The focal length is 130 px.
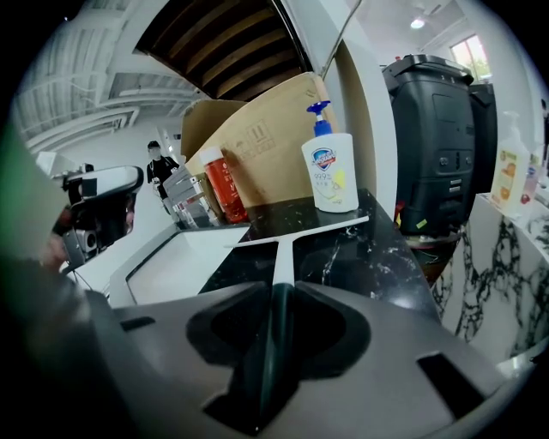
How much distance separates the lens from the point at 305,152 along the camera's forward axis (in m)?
0.22

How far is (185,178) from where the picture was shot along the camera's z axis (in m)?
0.77

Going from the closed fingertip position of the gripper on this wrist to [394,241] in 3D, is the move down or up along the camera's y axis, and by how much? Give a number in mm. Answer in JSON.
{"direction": "up", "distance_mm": 21}

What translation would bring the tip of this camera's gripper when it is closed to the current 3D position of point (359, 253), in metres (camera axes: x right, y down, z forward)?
(0.113, -0.006, 0.043)

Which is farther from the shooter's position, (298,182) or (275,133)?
(298,182)

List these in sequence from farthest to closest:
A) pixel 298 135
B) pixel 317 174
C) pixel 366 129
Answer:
pixel 366 129 > pixel 298 135 > pixel 317 174

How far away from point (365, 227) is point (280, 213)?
199 millimetres

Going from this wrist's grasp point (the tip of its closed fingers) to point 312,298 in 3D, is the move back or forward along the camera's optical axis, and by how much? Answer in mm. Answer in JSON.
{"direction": "back", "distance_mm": 30}

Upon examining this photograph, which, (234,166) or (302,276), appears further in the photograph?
(234,166)

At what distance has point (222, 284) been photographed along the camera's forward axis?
17.3 cm

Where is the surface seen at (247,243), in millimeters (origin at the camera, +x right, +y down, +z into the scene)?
(-55, 45, 223)

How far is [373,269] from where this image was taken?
0.12 metres

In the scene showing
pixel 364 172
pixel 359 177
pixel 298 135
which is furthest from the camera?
pixel 359 177

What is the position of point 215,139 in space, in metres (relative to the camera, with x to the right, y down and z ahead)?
(-0.178, -0.222, 0.311)

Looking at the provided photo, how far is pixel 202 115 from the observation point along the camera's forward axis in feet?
1.16

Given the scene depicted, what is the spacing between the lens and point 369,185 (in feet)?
1.81

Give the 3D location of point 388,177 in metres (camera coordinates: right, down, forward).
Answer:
(0.447, -0.163, 0.422)

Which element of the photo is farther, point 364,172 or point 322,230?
point 364,172

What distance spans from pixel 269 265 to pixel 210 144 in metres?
0.37

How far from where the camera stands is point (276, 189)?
1.231 ft

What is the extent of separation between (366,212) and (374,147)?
0.37m

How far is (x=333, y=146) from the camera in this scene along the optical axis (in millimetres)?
185

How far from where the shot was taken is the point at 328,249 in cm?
17.4

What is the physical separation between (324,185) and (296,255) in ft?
0.45

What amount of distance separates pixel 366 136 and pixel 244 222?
589mm

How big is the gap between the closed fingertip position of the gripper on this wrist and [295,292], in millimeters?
25

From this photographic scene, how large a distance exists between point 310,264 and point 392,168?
538mm
